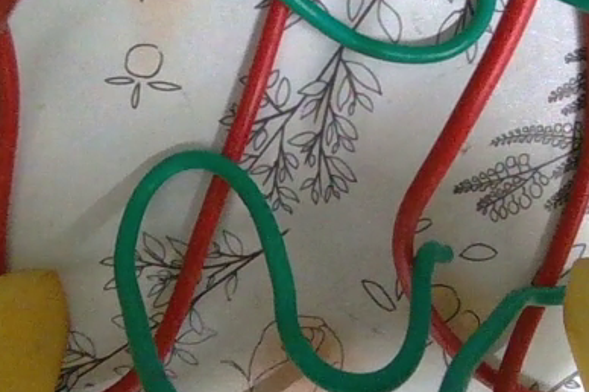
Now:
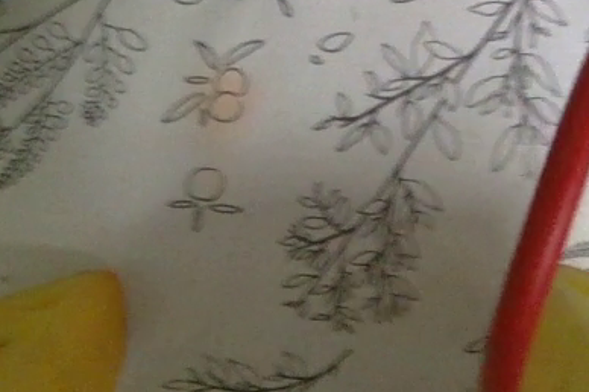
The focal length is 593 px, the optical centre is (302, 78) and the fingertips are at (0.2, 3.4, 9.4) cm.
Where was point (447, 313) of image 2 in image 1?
[383, 195]
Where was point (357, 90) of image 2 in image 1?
out of view
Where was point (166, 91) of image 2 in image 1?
out of view
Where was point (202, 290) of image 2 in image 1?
[140, 167]
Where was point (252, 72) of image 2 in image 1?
out of view
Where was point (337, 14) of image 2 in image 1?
out of view
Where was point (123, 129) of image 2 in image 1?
[59, 2]
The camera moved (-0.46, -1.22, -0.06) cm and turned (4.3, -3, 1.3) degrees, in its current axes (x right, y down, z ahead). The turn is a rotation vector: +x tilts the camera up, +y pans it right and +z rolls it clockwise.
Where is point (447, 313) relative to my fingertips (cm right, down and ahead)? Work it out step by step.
Match in image 1: (383, 195)
Lens distortion: small
Without the rotation = (383, 195) rotated by (-4.3, 3, -1.3) degrees = (420, 241)
Shift in y = 241 - 313 = -72 px
Pixels from centre = 241 - 78 = 163 px
Depth = (focal length * move down - pixels from centre * move ahead) / shift = (593 * (-1.22) - 163 * (-0.06)) / (-72) = (-723.46 - (-9.78)) / (-72) = -713.68 / (-72) = 9.9 cm
Right of the camera = (x - centre x) * depth / focal length = (447 - 302) * 9.9 / 593 = 2.4 cm
Down from the camera = (y - centre y) * depth / focal length = (313 - 78) * 9.9 / 593 = 3.9 cm
Offset = (right, down, depth) - fingertips = (2.4, 3.9, 9.9) - (0.2, 3.4, 9.4) = (2.2, 0.5, 0.5) cm
If I closed now, would that point be between the fingertips? maybe
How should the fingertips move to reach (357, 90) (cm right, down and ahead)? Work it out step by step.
Match in image 1: out of view, so can't triangulate
Depth ≈ 9.6 cm
Right of the camera = (x - centre x) * depth / focal length = (357 - 302) * 9.6 / 593 = 0.9 cm
Down from the camera = (y - centre y) * depth / focal length = (90 - 78) * 9.6 / 593 = 0.2 cm
Offset = (right, down, depth) - fingertips = (0.9, 0.2, 9.6) - (0.2, 3.4, 9.4) = (0.7, -3.2, 0.2) cm
If I closed now, would that point be between the fingertips? no
